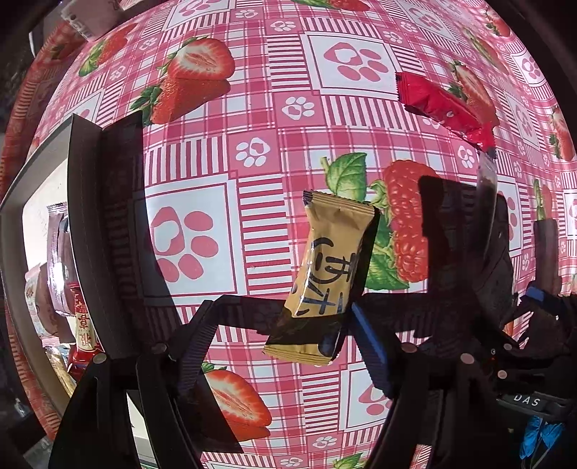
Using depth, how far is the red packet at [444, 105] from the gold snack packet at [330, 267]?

14.3 cm

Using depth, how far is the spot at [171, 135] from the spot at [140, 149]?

2.5 cm

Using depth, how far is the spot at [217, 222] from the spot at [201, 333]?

6.0 cm

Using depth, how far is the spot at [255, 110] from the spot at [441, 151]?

13.2 cm

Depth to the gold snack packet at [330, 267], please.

10.4 cm

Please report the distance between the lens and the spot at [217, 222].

12.0 cm

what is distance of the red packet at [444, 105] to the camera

10.2 cm

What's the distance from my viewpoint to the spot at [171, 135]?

11.7 cm

